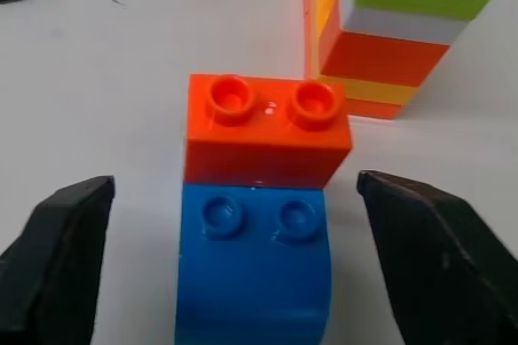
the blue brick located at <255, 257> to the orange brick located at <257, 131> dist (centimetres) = 2.8
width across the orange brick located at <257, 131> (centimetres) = 3.5
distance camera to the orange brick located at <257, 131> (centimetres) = 9.9
